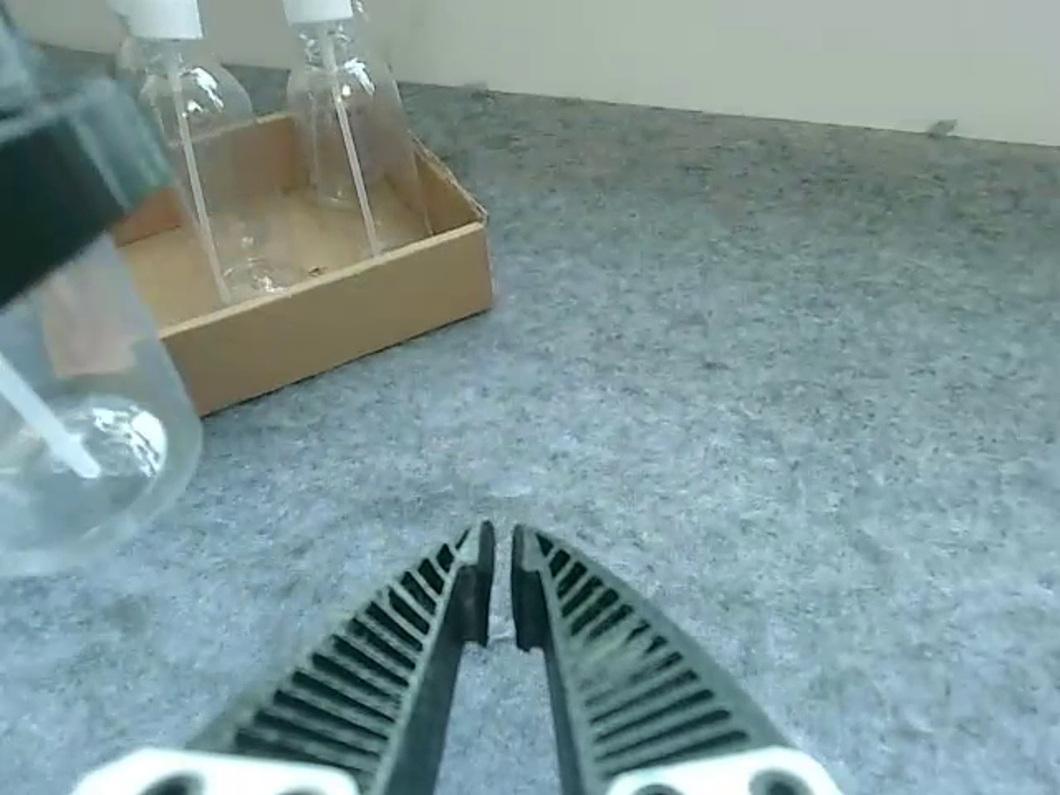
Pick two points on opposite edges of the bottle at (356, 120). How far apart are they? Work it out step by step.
True span ≈ 4.1 cm
Opposite edges: (298, 137), (401, 107)
Apparent span = √((401 − 298)² + (137 − 107)²) = 107 px
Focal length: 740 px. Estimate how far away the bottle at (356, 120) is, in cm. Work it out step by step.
Distance = focal length × true span / apparent span = 740 × 4.1 / 107 = 28.4 cm
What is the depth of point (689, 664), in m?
0.091
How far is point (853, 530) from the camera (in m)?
0.225
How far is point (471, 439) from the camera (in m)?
0.261
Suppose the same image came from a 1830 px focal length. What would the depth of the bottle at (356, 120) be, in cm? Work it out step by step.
Distance = focal length × true span / apparent span = 1830 × 4.1 / 107 = 70.1 cm
